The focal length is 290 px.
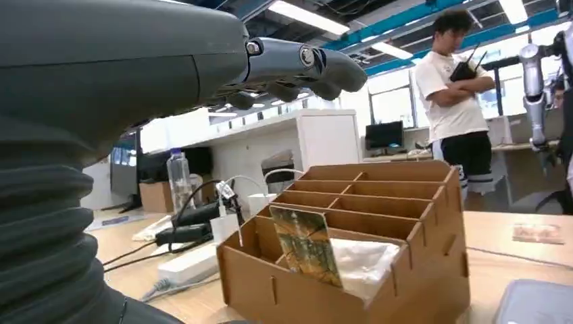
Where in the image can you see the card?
[305, 244]

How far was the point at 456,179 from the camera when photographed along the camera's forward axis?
248 mm

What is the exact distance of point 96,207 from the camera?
4.475 ft

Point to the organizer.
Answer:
[351,263]

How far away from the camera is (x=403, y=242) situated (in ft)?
0.651
